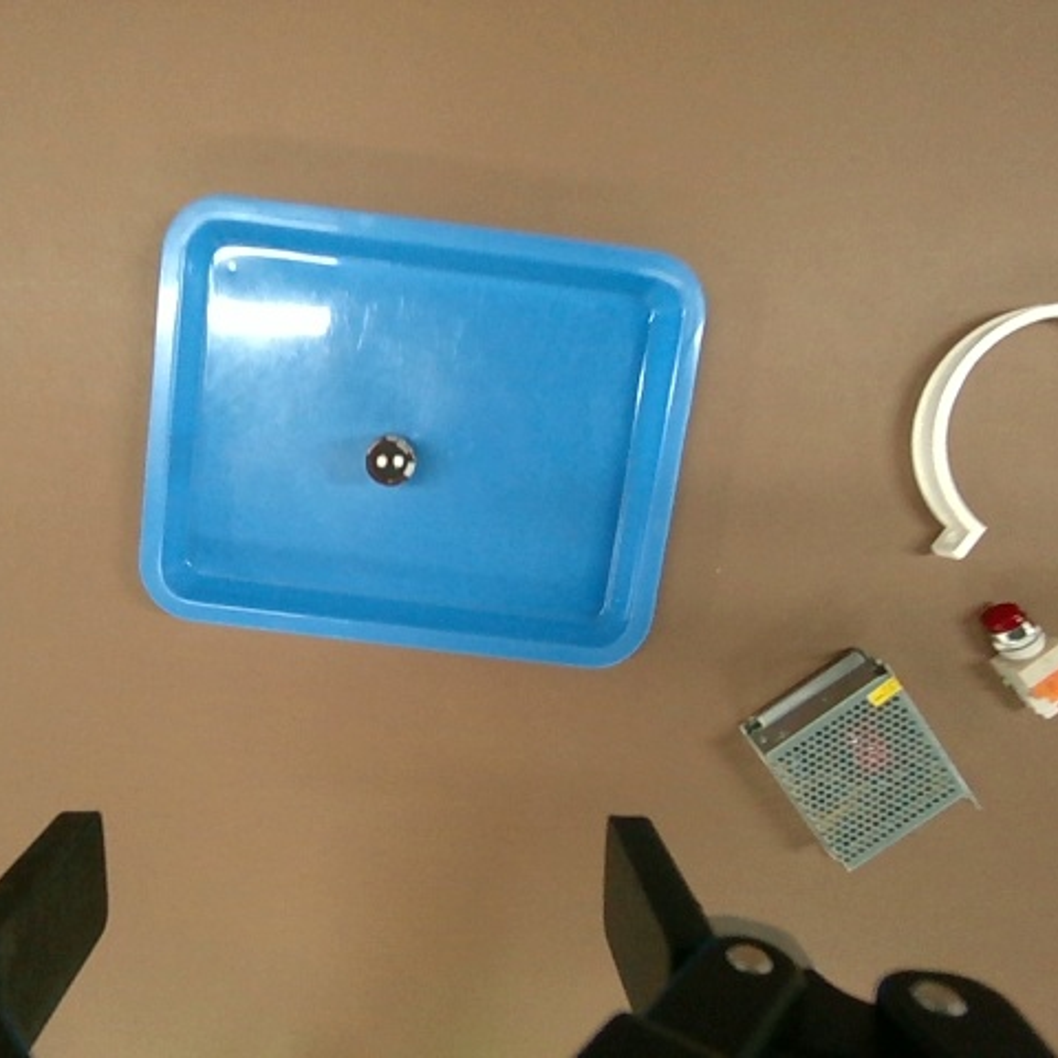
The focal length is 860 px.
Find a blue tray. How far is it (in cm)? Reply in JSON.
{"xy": [521, 362], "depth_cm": 55.6}
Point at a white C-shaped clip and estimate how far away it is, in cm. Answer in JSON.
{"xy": [946, 505], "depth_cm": 55.7}
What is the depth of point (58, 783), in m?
0.60
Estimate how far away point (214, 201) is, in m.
0.51
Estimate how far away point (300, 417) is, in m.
0.56
